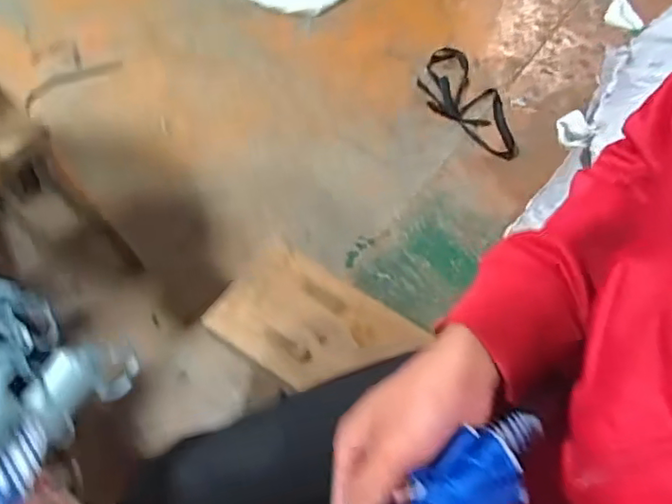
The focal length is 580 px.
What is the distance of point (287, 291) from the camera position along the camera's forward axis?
0.669 meters

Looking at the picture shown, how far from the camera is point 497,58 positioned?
1.784 m

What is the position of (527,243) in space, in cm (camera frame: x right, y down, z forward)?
(13.7, -0.6, 41.6)

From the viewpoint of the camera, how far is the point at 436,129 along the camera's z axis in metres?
1.724

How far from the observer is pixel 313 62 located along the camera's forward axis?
167.0 cm

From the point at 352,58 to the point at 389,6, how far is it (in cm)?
24.7

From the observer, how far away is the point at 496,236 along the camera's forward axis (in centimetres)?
138.0

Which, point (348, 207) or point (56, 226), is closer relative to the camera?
point (56, 226)

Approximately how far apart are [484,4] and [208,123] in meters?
1.011

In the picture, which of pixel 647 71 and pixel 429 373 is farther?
pixel 647 71

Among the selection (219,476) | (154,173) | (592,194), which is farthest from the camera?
(154,173)

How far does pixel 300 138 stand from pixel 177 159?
1.128 feet

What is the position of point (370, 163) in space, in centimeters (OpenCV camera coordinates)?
(9.6, -25.1, 163.3)

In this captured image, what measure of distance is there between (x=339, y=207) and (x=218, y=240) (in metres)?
0.336

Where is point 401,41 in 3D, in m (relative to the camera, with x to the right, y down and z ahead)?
(0.201, -0.651, 1.784)

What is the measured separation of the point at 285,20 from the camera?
67.26 inches

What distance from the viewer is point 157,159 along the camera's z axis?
1.471m

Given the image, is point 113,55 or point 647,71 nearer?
point 647,71

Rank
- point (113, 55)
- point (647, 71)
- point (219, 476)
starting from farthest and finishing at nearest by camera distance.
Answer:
point (113, 55) → point (647, 71) → point (219, 476)

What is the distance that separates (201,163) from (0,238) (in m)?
0.508

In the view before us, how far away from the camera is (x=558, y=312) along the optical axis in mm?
409

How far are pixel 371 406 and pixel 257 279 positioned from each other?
340mm

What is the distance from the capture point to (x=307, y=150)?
1603 mm
